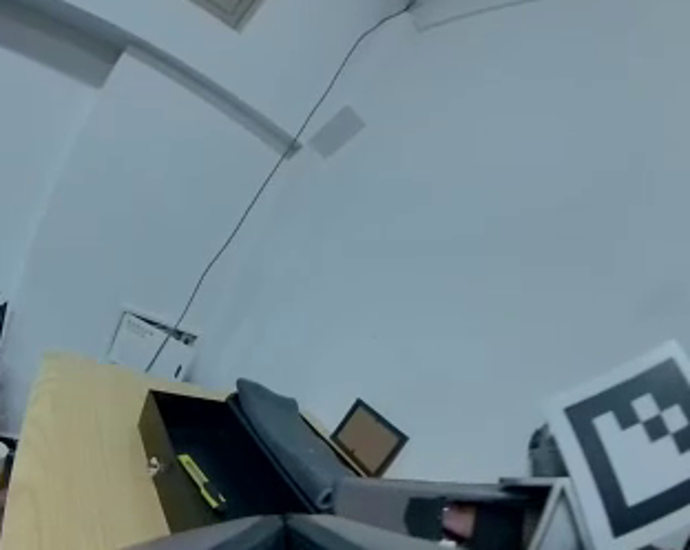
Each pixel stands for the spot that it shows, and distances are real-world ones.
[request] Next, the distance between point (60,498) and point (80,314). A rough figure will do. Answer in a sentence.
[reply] The real-world distance between point (60,498) and point (80,314) is approximately 36 in.
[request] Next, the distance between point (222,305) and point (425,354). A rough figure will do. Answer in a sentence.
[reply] The real-world distance between point (222,305) and point (425,354) is approximately 31 in.
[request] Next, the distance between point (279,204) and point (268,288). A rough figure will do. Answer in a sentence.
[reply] The real-world distance between point (279,204) and point (268,288) is approximately 13 in.
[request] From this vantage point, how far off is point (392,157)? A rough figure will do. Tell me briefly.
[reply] The camera is separated from point (392,157) by 39 in.
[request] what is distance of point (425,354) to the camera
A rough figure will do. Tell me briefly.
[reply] Looking through the camera, point (425,354) is about 26 in away.
